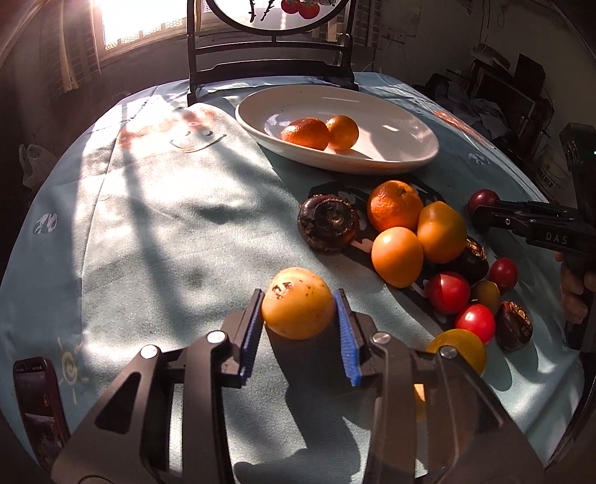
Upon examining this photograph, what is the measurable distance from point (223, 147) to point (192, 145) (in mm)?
41

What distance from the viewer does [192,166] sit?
206mm

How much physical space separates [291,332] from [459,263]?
0.127 metres

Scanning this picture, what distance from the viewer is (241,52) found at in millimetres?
757

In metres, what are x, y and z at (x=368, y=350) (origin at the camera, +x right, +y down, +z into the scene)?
(0.026, 0.042, 0.074)

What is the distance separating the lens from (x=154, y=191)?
0.179 metres

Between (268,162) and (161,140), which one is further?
(161,140)

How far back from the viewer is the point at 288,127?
196 millimetres

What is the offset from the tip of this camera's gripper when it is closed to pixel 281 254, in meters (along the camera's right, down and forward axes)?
(-0.011, -0.023, 0.022)

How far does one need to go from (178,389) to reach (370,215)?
17.1cm

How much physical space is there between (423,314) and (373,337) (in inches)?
3.04

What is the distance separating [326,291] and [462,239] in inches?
3.95

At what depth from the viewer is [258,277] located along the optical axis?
5.56 inches

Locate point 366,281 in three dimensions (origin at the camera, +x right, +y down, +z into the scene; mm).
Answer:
(45, 30, 145)

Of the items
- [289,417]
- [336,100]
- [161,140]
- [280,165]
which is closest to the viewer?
[289,417]

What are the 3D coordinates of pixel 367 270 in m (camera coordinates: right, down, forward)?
(0.047, 0.023, 0.150)

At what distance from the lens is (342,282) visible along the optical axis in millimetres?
143

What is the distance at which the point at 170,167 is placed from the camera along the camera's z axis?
0.203 metres

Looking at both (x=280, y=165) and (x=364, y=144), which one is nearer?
(x=280, y=165)

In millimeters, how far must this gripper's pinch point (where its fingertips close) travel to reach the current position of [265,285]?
22

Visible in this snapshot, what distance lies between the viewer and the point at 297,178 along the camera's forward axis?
19.9cm

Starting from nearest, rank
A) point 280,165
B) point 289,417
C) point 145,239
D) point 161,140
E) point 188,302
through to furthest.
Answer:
1. point 289,417
2. point 188,302
3. point 145,239
4. point 280,165
5. point 161,140

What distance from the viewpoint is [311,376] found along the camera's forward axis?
0.105 m

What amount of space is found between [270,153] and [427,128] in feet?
0.715

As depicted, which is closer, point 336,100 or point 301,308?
point 301,308

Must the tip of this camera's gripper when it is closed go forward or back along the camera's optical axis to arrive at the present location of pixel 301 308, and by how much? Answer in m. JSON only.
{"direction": "back", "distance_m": 0.034}

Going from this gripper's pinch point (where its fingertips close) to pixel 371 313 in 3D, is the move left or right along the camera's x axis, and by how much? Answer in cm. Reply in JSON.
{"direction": "right", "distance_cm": 4.5}
